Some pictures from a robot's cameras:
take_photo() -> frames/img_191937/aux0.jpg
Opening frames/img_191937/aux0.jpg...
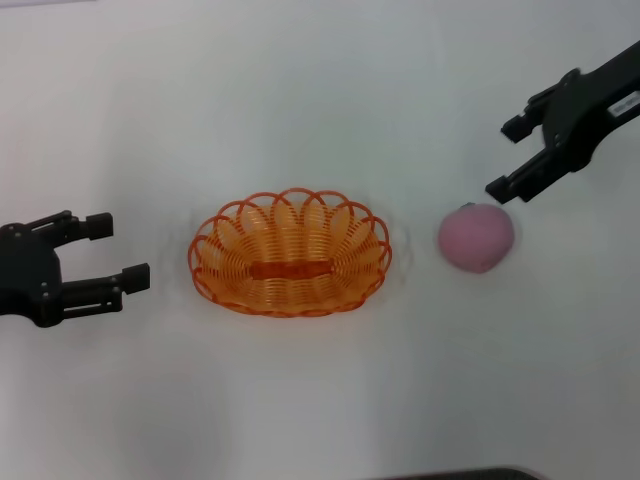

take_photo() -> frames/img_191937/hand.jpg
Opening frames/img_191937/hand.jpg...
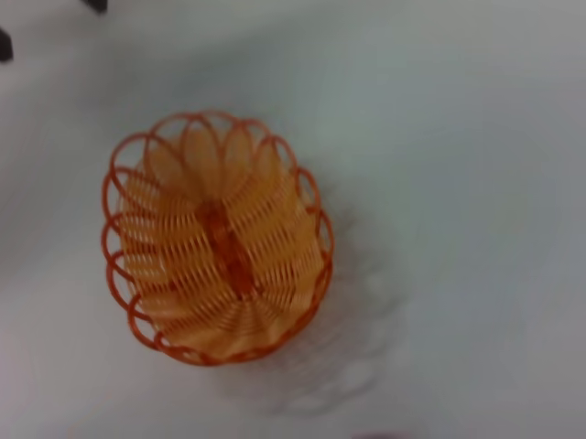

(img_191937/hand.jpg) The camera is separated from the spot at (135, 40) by 48 centimetres.
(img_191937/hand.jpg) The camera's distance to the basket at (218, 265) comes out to 35 centimetres.
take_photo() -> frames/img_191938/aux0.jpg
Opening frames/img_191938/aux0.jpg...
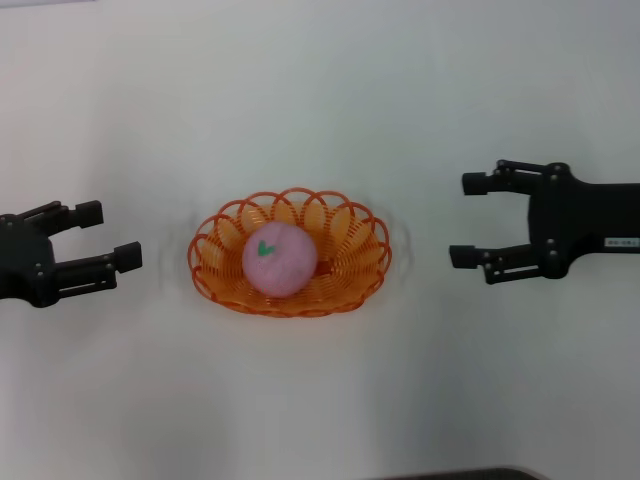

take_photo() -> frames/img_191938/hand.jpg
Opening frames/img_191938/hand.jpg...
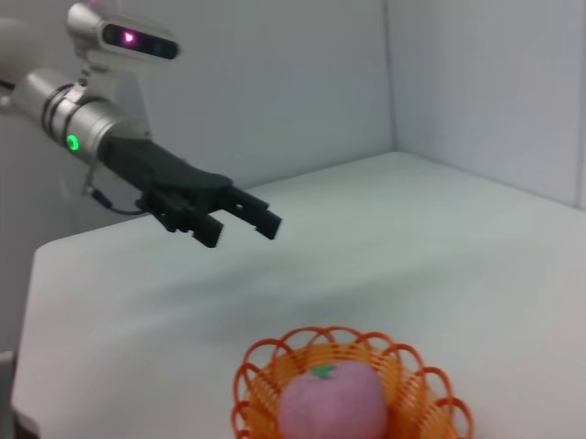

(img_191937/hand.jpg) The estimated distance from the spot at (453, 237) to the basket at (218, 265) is 15 centimetres.
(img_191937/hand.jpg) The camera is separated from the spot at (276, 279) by 34 centimetres.
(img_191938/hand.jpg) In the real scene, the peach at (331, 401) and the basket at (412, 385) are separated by 7 centimetres, point to point.
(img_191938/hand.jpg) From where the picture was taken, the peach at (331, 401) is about 31 centimetres away.
